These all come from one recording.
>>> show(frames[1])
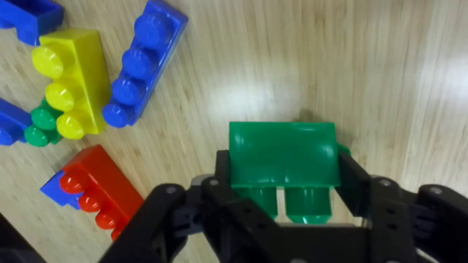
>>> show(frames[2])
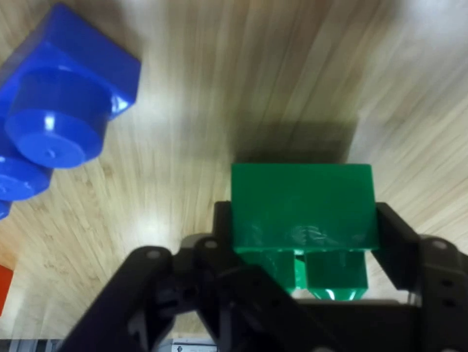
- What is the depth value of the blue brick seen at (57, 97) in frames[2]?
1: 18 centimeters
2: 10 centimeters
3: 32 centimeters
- 2
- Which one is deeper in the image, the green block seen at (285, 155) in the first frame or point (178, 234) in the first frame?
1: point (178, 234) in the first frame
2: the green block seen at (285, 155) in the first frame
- 2
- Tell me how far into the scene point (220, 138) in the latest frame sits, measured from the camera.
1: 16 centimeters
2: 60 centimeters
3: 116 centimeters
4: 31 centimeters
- 1
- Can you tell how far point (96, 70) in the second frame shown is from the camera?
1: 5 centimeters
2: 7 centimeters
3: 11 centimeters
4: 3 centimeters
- 3
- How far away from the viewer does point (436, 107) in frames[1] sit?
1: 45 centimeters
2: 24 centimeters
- 2
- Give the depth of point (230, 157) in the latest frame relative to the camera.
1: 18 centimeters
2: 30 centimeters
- 1
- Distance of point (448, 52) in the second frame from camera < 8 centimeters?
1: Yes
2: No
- 2
